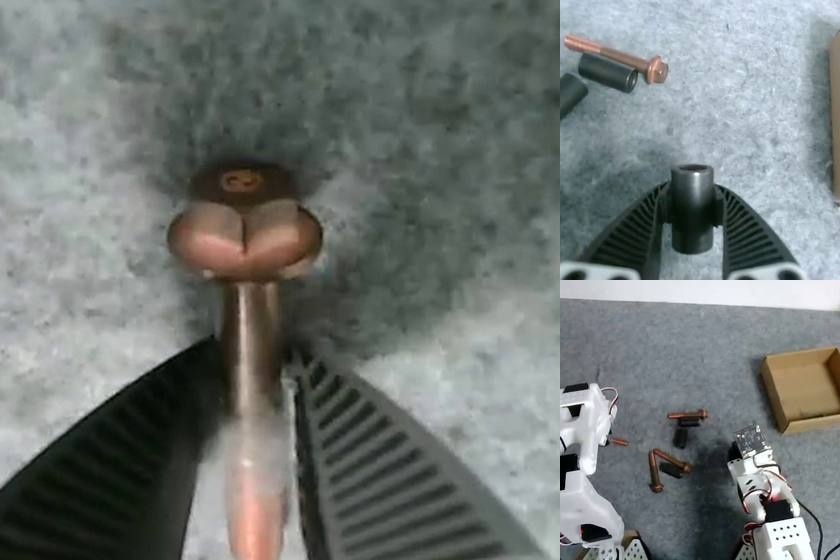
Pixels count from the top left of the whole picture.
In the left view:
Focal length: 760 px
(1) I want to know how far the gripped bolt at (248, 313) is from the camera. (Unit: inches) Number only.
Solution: 4.2
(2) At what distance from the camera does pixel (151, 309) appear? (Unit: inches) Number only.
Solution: 4.6
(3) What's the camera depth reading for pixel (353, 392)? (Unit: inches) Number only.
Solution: 4.4
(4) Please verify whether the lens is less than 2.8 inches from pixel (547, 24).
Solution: no
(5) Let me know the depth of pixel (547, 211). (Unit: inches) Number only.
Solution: 4.2
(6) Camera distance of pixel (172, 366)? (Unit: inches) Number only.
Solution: 4.5
